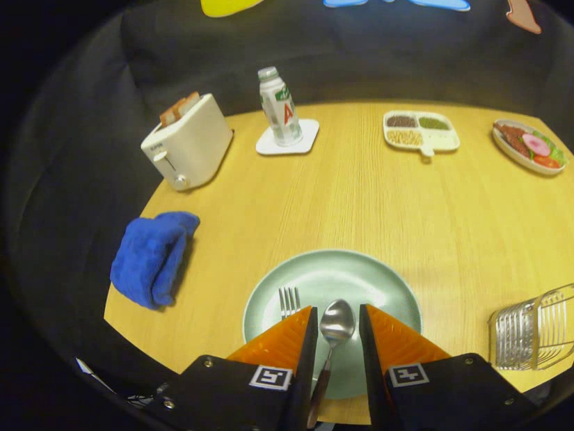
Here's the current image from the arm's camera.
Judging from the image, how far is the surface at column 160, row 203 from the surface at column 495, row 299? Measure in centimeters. 63.1
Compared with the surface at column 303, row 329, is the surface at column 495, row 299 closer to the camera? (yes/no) No
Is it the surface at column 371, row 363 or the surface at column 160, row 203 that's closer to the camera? surface at column 371, row 363
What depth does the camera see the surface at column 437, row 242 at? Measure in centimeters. 22.6
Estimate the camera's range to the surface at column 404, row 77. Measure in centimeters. 40.5
